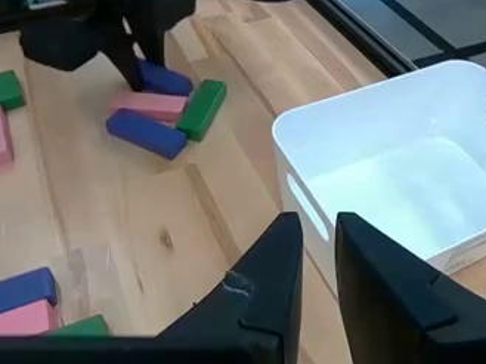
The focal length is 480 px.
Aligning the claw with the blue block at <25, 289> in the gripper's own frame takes 7.2 in to the left and 5.6 in down.
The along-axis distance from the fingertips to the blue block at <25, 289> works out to 6.9 in.
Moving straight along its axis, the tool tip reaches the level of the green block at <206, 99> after 14.1 in.
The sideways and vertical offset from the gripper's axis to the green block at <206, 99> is 3.3 in to the left and 2.3 in down.
